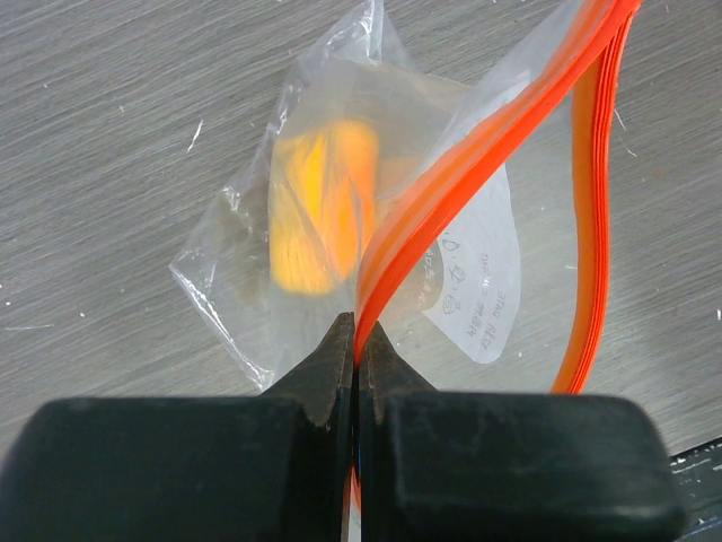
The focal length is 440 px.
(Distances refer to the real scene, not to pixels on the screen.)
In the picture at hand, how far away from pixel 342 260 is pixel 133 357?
0.584ft

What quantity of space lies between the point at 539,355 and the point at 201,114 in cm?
31.1

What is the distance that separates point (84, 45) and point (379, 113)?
0.708ft

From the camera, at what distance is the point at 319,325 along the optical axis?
0.32m

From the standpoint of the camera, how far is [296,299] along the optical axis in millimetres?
325

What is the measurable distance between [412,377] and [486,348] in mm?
265

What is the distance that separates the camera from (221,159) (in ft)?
1.05

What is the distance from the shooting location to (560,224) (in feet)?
1.08

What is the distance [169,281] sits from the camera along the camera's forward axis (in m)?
0.33

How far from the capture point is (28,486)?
0.03 m

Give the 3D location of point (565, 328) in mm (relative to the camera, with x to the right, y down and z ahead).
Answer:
(158, 42, 339)

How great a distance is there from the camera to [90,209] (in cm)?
32.3

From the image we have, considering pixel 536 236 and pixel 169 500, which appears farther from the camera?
pixel 536 236

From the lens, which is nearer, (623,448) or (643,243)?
(623,448)

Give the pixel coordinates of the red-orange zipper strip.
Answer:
(451,171)

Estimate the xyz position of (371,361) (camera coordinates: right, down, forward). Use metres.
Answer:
(0.002, 0.020, 0.101)

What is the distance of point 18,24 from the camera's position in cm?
30.8
